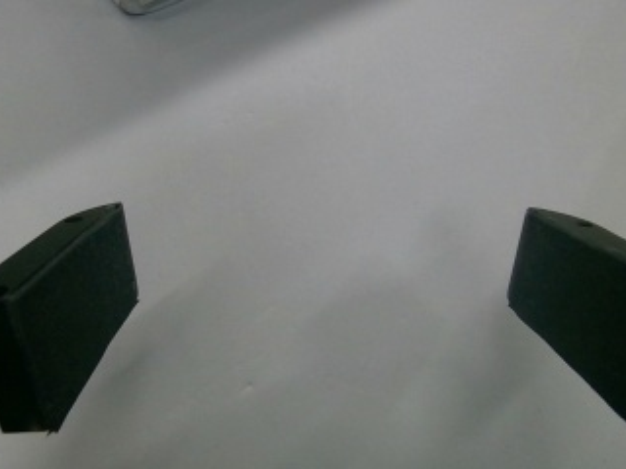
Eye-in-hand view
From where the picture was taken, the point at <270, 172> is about 0.135 m away.
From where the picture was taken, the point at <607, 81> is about 0.163 m away.
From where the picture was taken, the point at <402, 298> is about 0.119 m away.
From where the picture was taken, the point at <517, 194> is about 0.137 m away.
